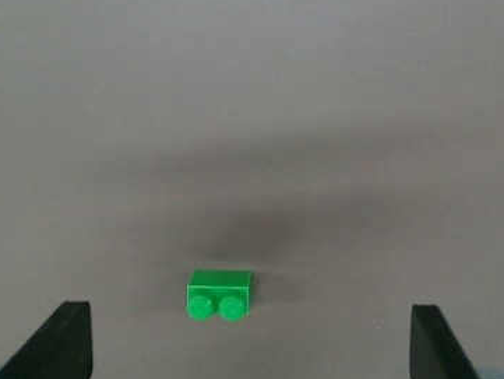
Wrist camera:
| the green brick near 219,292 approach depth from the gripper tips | 0.367 m |
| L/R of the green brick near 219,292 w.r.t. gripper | Left |
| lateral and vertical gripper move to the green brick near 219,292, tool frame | Left by 0.059 m; down by 0.153 m |
